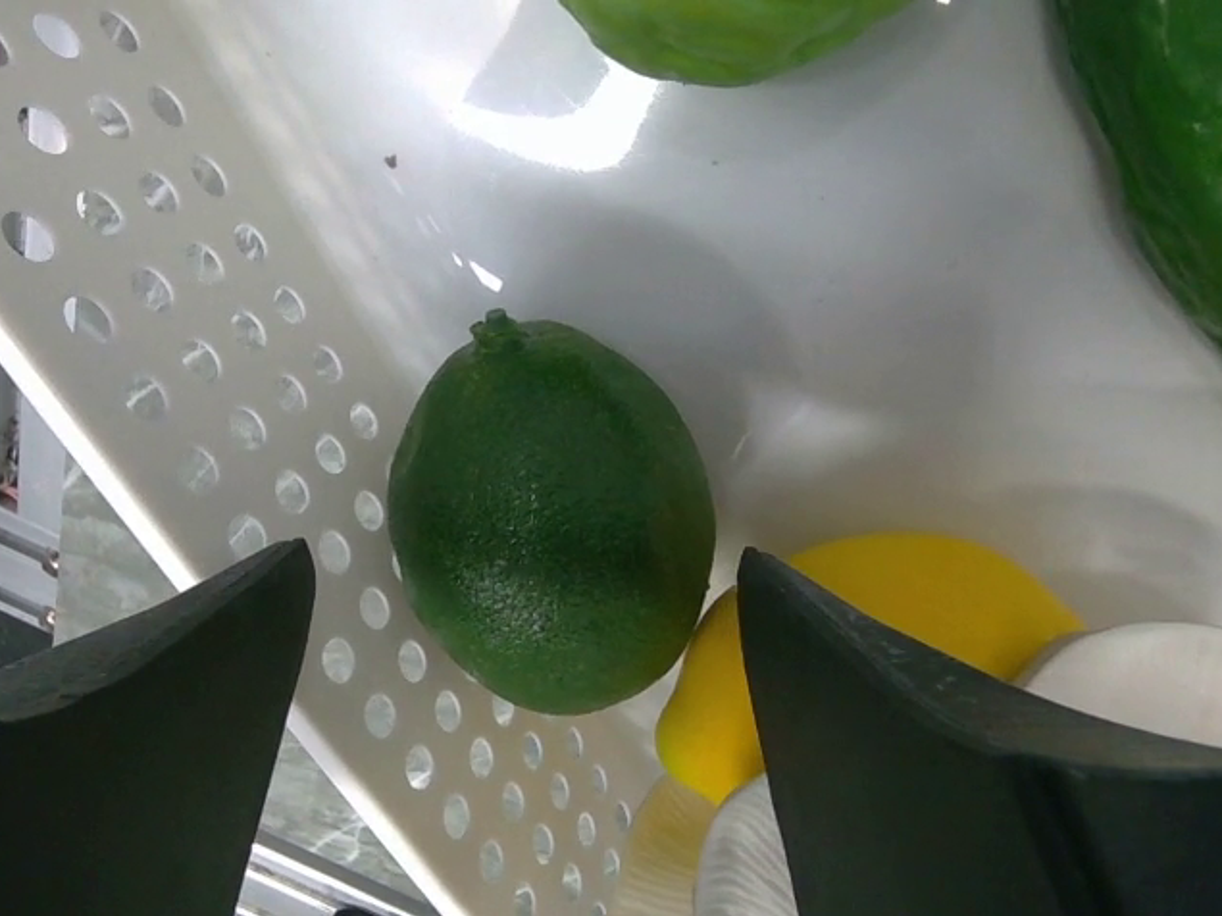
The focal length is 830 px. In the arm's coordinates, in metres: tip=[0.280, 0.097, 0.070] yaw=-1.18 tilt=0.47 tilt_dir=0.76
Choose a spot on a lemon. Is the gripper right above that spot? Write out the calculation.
Lemon: at (941, 587)
Spot straight below the gripper: (523, 564)
Offset right in the image ≈ 0.077 m
Offset up in the image ≈ -0.009 m
Image right, in the arm's axes = (cos(yaw), sin(yaw)) = (cos(-1.18), sin(-1.18)) = (0.381, -0.925)
Image up, in the arm's axes = (-sin(yaw), cos(yaw)) = (0.925, 0.381)
Move = offset right × image right + offset up × image up = 0.077 × (0.381, -0.925) + (-0.009) × (0.925, 0.381) = (0.021, -0.075) m
New position = tip + move = (0.280, 0.097) + (0.021, -0.075) = (0.301, 0.022) m
Length of the move = √(0.021² + (-0.075)²) = 0.078 m
Lined up (within 0.02 m)? 0.078 ≥ 0.02, so no
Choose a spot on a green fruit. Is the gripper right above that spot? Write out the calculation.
Green fruit: at (551, 501)
Spot straight below the gripper: (523, 564)
Offset right in the image ≈ 0.005 m
Offset up in the image ≈ 0.014 m
Image right, in the arm's axes = (cos(yaw), sin(yaw)) = (cos(-1.18), sin(-1.18)) = (0.381, -0.925)
Image up, in the arm's axes = (-sin(yaw), cos(yaw)) = (0.925, 0.381)
Move = offset right × image right + offset up × image up = 0.005 × (0.381, -0.925) + 0.014 × (0.925, 0.381) = (0.015, 0.001) m
New position = tip + move = (0.280, 0.097) + (0.015, 0.001) = (0.295, 0.098) m
Length of the move = √(0.015² + 0.001²) = 0.015 m
Lined up (within 0.02 m)? 0.015 < 0.02, so yes
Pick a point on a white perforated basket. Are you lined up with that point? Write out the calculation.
White perforated basket: at (222, 201)
Spot straight below the gripper: (523, 564)
Offset right in the image ≈ -0.072 m
Offset up in the image ≈ 0.057 m
Image right, in the arm's axes = (cos(yaw), sin(yaw)) = (cos(-1.18), sin(-1.18)) = (0.381, -0.925)
Image up, in the arm's axes = (-sin(yaw), cos(yaw)) = (0.925, 0.381)
Move = offset right × image right + offset up × image up = -0.072 × (0.381, -0.925) + 0.057 × (0.925, 0.381) = (0.025, 0.088) m
New position = tip + move = (0.280, 0.097) + (0.025, 0.088) = (0.305, 0.185) m
Length of the move = √(0.025² + 0.088²) = 0.091 m
Lined up (within 0.02 m)? 0.091 ≥ 0.02, so no
